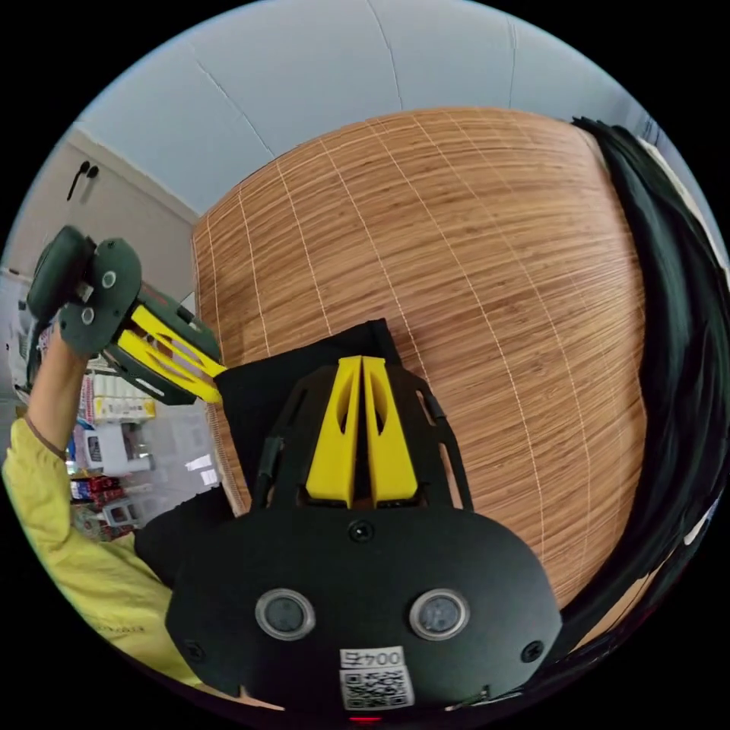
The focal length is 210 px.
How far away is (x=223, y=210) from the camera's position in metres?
0.219

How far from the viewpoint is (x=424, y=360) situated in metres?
0.169

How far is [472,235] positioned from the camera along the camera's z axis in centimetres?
16.5

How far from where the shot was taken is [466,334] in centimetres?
16.3

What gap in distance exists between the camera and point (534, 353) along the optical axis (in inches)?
5.85

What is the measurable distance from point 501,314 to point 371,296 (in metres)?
0.116

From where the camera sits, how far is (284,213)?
0.202 m

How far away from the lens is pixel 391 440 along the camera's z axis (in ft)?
0.241

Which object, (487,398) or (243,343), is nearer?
(487,398)

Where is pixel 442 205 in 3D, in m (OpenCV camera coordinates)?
(0.077, -0.168, 0.171)

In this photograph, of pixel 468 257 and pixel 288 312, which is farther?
pixel 288 312

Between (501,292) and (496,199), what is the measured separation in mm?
117

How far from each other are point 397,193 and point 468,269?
115mm

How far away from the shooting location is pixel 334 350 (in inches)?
7.13

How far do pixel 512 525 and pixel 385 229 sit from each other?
31.3cm

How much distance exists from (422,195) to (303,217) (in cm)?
13.3

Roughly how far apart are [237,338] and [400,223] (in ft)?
0.693

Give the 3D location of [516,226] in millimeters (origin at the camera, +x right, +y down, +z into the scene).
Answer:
(152, -146, 155)

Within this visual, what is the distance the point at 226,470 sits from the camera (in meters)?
0.206

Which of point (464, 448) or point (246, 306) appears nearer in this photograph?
point (464, 448)

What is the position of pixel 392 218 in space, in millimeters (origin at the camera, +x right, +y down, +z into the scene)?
(25, -152, 180)
